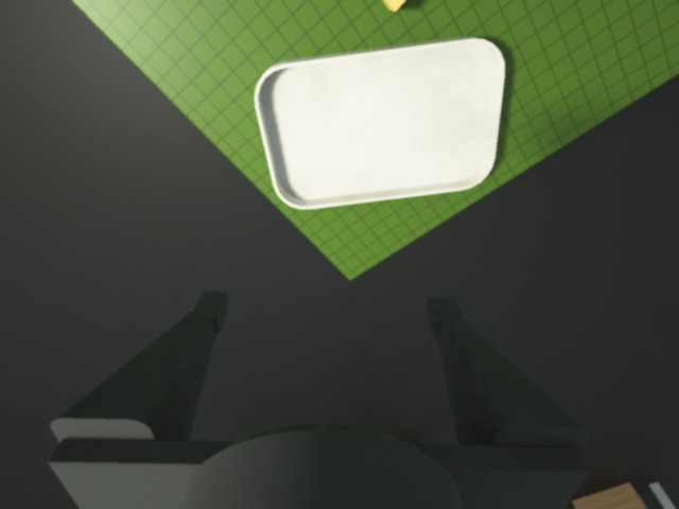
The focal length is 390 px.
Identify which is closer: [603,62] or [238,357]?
[603,62]

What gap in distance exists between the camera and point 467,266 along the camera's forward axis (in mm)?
1306

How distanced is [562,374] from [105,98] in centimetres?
190.6

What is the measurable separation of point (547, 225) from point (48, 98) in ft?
4.683

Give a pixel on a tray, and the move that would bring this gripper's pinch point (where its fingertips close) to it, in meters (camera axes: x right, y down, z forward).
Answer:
[381,121], offset (0.042, -0.137, 0.210)

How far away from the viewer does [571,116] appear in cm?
35.9

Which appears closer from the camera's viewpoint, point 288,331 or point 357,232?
point 357,232

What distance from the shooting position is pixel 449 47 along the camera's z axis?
31.9 cm

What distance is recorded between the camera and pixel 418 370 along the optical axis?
160.3 centimetres

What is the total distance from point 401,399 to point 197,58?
1.648 metres

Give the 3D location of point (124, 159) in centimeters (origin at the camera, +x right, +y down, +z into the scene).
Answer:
(-57.9, -25.6, 105.0)

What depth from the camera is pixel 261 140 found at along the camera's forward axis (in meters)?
0.360

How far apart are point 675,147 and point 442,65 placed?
1.162 meters

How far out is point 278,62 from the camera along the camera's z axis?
1.060 feet

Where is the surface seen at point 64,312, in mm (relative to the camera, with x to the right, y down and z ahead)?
(-952, 200, 1346)

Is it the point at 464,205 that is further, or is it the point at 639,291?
the point at 639,291

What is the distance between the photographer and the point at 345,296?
1358 mm

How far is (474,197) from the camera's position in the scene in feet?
1.320
